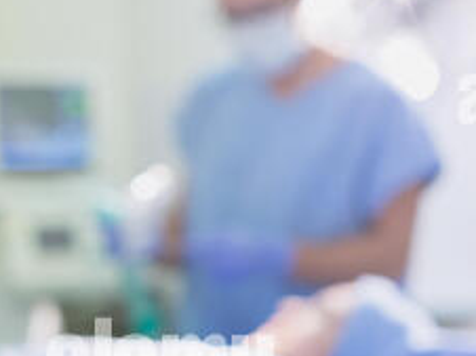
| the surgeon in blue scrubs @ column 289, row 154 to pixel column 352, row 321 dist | 4 feet |
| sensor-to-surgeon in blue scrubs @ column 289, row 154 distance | 14 feet |
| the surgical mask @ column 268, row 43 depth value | 14 feet |
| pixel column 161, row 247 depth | 15 feet |
